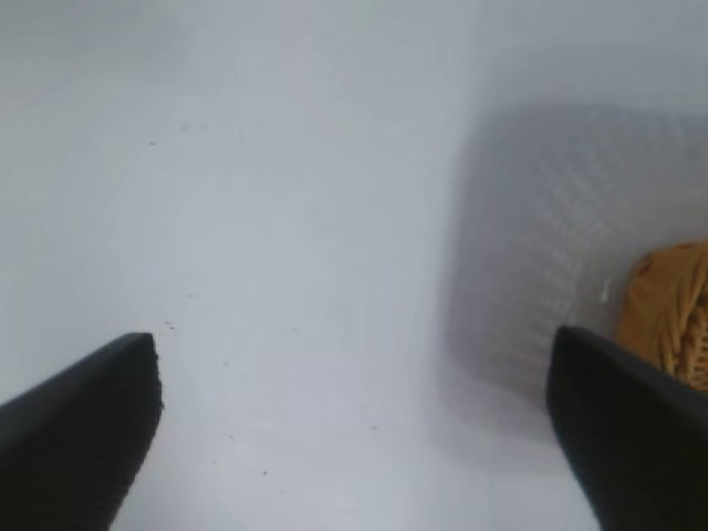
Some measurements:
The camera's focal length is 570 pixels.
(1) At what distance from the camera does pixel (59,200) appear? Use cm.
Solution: 27.6
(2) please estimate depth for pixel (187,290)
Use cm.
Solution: 29.2
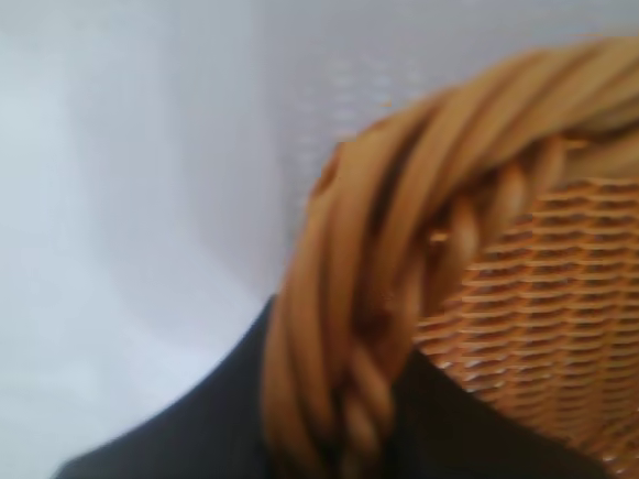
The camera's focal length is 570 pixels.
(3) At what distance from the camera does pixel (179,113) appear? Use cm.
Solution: 17.2
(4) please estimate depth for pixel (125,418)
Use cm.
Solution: 21.4
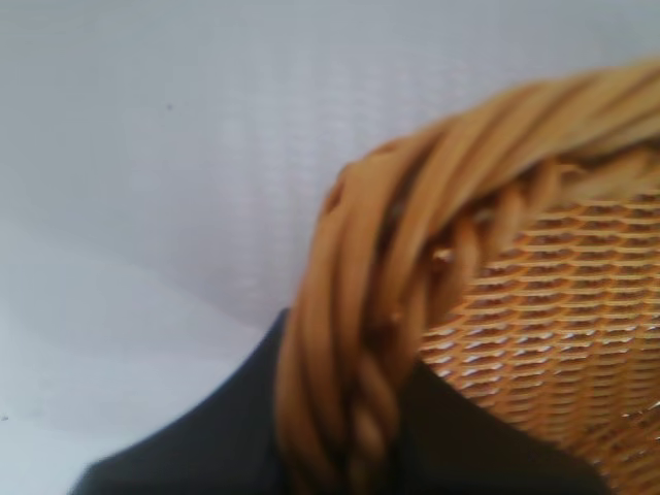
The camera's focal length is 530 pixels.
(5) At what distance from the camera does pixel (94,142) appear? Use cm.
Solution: 18.7
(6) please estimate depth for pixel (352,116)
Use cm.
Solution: 20.5
